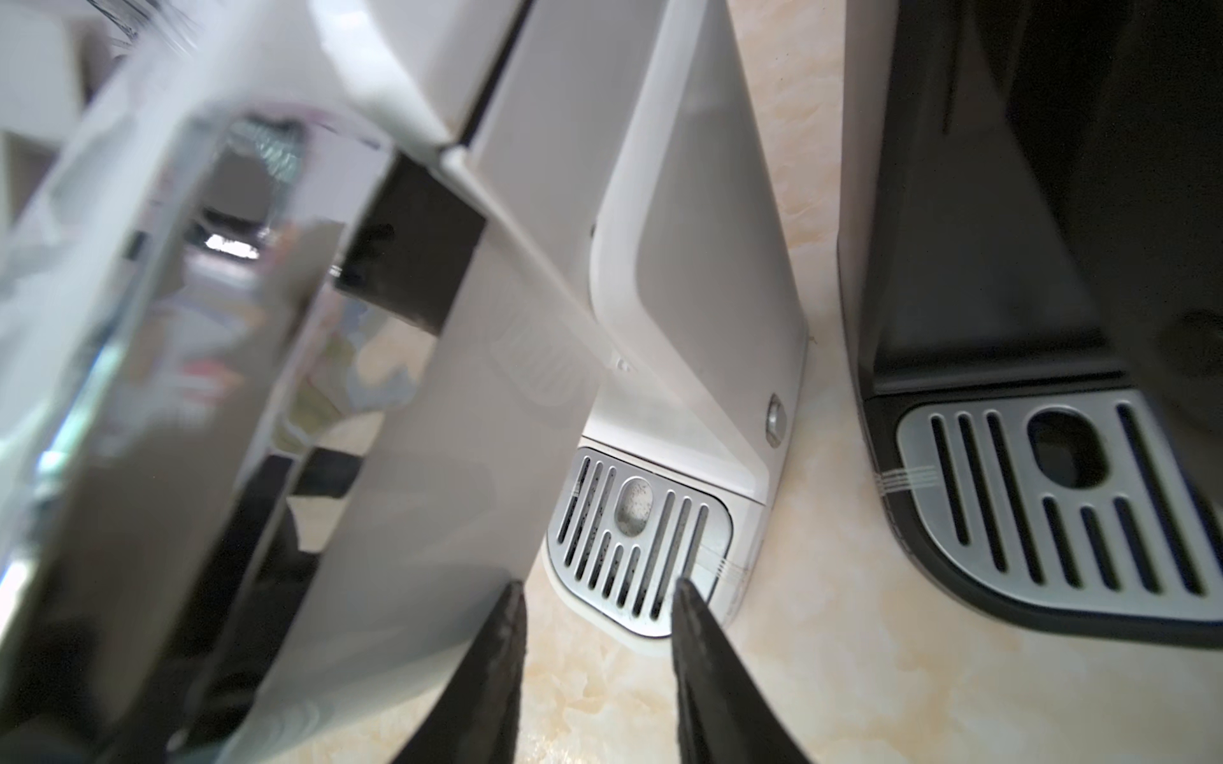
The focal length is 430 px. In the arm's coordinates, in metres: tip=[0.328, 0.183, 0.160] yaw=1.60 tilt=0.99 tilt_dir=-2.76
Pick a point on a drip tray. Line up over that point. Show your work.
Drip tray: at (636, 535)
Where the gripper would land: (730, 597)
Error right in the picture: about -0.043 m
Error up in the picture: about 0.026 m
Picture right, in the arm's axes = (cos(yaw), sin(yaw)) = (cos(1.60), sin(1.60)) = (-0.029, 1.000)
Picture up, in the arm's axes = (-sin(yaw), cos(yaw)) = (-1.000, -0.029)
Move = error right * picture right + error up * picture up = -0.043 * (-0.029, 1.000) + 0.026 * (-1.000, -0.029) = (-0.025, -0.044) m
Goal = tip + move = (0.328, 0.183) + (-0.025, -0.044) = (0.303, 0.139) m
Distance to move = sqrt((-0.025)^2 + (-0.044)^2) = 0.051 m
Lined up before moving (within 0.02 m)? 0.051 >= 0.02, so no
